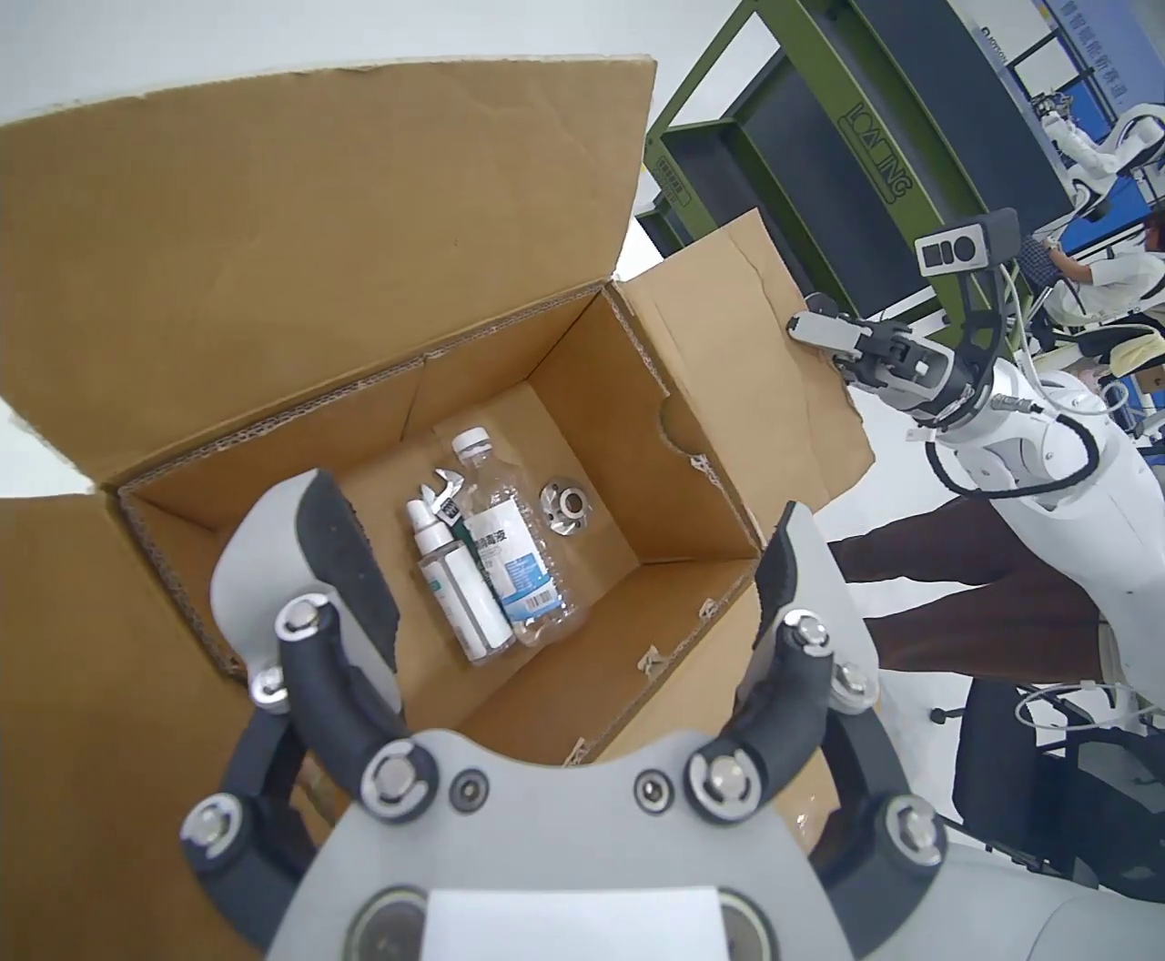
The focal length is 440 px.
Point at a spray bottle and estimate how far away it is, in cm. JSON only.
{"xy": [450, 591], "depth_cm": 33.2}
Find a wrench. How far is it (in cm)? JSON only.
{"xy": [450, 508], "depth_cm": 37.0}
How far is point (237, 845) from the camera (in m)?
0.058
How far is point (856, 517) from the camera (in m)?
1.644
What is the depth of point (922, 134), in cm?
80.5
